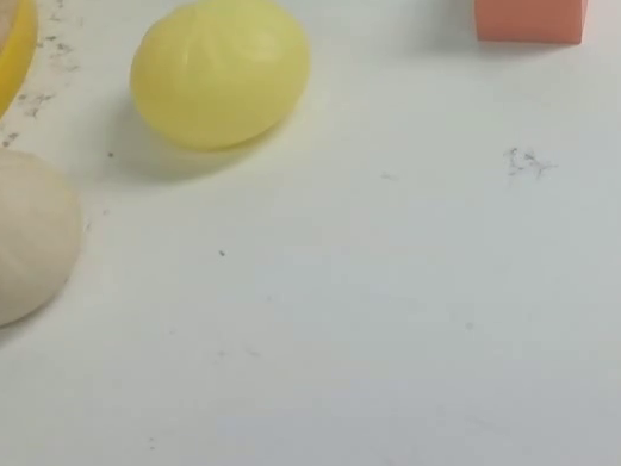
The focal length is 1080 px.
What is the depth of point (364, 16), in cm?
36.6
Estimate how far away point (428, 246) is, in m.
0.286
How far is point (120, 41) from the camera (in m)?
0.378
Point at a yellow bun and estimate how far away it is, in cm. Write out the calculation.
Location: (223, 55)
Edges: (134, 100), (307, 43)
Size in pixels = √((307 − 134)² + (100 − 43)²) = 182 px
Physical size ≈ 5.3 cm
Depth = focal length × physical size ÷ size in pixels = 1080 × 5.3 ÷ 182 = 31.5 cm
